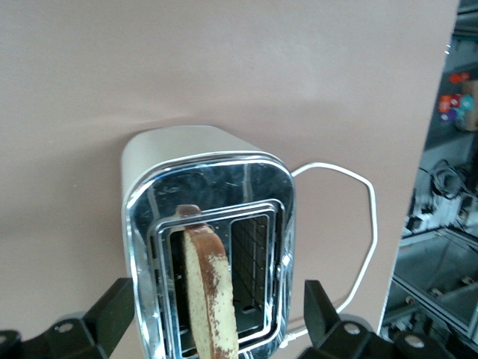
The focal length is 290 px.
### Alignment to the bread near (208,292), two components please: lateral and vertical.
left 10 mm; down 13 mm

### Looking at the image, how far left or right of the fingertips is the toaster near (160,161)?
left 50 mm

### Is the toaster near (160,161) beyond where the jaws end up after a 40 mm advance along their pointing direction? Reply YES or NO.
YES

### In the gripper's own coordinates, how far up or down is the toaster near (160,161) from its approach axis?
up 68 mm

